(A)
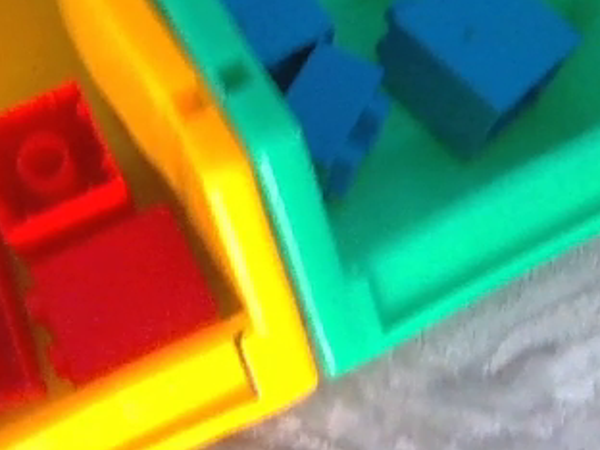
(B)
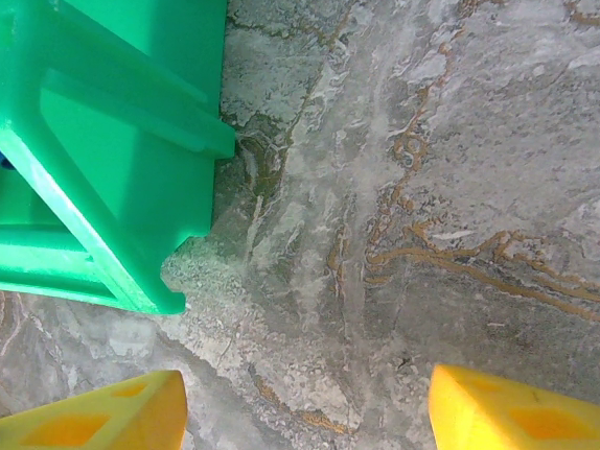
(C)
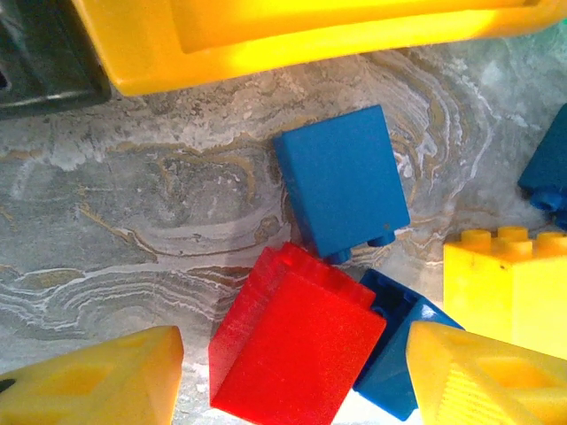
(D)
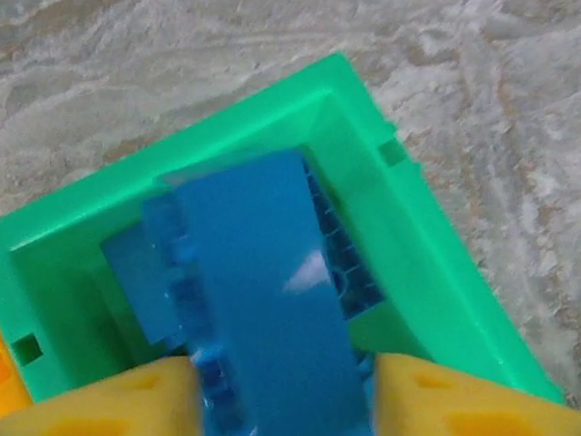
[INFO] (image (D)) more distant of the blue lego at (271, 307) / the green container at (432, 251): the green container
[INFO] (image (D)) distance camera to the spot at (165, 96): 22.9 cm
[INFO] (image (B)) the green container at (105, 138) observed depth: 9.5 cm
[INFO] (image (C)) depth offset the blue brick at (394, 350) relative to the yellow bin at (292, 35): 2.8 cm
